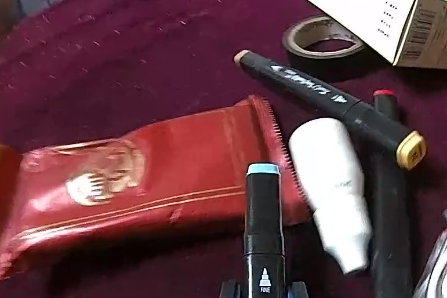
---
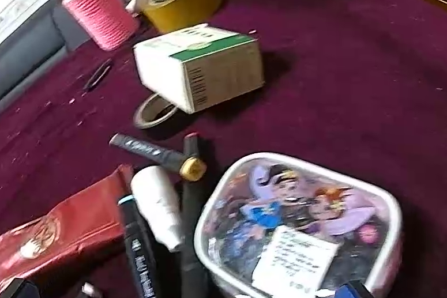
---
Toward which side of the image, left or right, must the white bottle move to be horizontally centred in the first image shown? left
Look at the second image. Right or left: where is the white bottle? left
